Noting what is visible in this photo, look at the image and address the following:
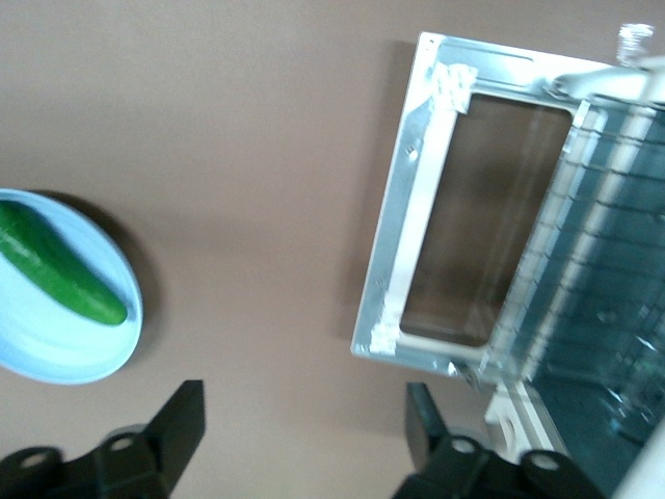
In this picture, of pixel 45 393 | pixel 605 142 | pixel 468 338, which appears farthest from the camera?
pixel 45 393

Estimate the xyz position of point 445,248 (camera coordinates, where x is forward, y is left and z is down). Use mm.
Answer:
(390, -105, -1)

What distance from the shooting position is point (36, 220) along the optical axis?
1.289ft

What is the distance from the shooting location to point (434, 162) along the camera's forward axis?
326 mm

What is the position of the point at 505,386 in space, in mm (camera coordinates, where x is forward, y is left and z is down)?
(398, -168, 136)

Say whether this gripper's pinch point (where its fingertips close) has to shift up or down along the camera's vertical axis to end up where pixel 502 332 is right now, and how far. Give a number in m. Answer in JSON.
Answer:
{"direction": "down", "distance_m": 0.024}

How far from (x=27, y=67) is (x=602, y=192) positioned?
19.62 inches

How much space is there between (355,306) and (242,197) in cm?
16.0

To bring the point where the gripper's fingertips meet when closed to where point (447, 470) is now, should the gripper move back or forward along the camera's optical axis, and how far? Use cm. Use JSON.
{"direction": "back", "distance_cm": 6.6}

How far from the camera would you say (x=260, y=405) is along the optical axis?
1.580ft

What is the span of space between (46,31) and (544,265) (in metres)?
0.471

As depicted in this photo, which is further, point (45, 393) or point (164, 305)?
point (45, 393)

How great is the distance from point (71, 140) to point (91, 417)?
35.4cm

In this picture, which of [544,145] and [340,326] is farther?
[340,326]

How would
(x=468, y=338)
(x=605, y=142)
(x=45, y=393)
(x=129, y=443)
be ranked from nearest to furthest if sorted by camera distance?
(x=129, y=443) → (x=605, y=142) → (x=468, y=338) → (x=45, y=393)

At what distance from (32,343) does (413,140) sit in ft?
1.571

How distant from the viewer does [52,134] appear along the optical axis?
0.371 metres

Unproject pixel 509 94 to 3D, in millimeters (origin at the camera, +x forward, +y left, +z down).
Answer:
(297, -129, -116)

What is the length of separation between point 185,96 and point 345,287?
23.3 cm

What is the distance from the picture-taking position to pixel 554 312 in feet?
1.171

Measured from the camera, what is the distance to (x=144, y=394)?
48.8 centimetres

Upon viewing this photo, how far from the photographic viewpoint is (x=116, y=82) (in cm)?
35.0

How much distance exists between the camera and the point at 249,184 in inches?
14.83

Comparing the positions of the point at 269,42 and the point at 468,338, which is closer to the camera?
the point at 269,42

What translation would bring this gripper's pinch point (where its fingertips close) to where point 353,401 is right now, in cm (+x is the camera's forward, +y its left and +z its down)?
(31.5, -2.9, 12.5)

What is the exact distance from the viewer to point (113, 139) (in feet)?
1.212

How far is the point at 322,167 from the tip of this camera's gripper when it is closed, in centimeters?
24.8
